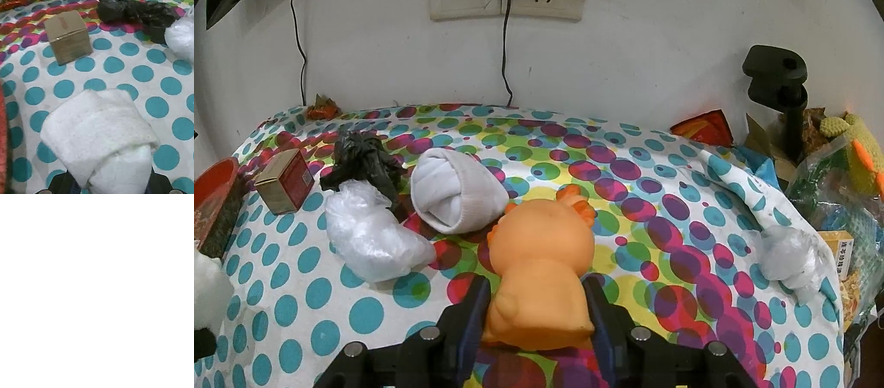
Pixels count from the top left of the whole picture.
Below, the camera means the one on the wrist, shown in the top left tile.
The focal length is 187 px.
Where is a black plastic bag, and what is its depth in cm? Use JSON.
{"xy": [136, 11], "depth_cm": 20.2}
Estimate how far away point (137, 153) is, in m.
0.090
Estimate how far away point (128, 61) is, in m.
0.214
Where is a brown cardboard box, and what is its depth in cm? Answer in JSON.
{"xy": [68, 37], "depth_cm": 18.4}
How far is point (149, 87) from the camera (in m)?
0.196
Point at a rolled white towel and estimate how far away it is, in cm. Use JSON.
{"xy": [103, 145], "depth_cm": 8.8}
